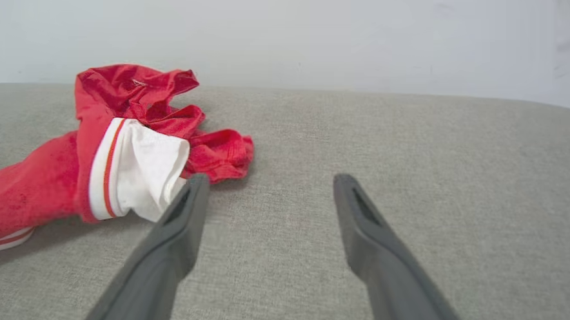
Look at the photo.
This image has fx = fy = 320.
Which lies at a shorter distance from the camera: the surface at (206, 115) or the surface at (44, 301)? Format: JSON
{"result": "surface at (44, 301)"}
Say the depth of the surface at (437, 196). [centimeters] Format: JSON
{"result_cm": 26.3}
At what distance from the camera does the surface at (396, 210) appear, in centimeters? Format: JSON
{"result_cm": 25.0}
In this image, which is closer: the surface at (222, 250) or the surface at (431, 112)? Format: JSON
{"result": "surface at (222, 250)"}
